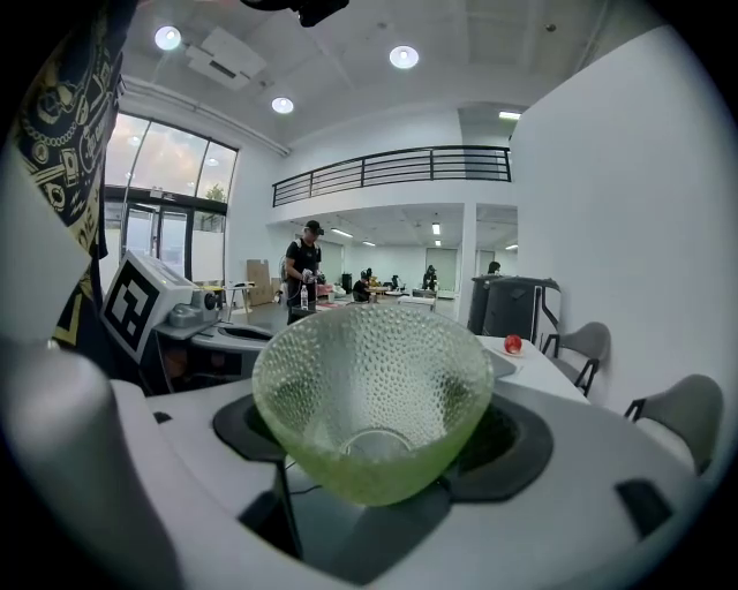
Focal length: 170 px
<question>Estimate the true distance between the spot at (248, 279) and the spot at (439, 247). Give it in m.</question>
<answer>6.43 m.</answer>
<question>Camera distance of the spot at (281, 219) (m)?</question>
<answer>4.47 m.</answer>
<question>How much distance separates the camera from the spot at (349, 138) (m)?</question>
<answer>3.58 m.</answer>
